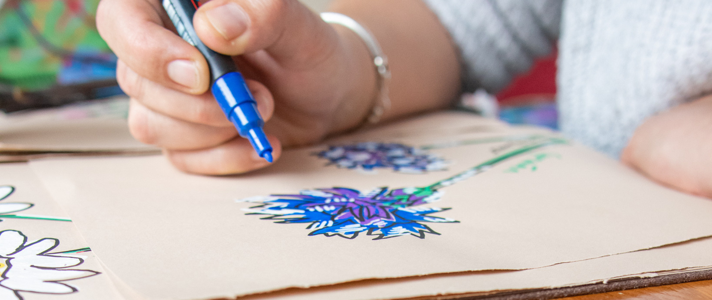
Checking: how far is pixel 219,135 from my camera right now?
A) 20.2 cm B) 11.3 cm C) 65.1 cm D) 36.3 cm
A

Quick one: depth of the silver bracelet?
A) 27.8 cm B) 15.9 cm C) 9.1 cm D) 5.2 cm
A

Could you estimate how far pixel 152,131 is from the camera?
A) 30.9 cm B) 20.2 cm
B

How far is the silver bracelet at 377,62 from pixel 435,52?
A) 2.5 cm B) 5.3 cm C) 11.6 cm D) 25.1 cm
B

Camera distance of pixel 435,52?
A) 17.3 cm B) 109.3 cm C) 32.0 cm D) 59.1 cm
C

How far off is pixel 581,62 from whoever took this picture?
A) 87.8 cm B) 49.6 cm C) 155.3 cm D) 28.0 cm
D

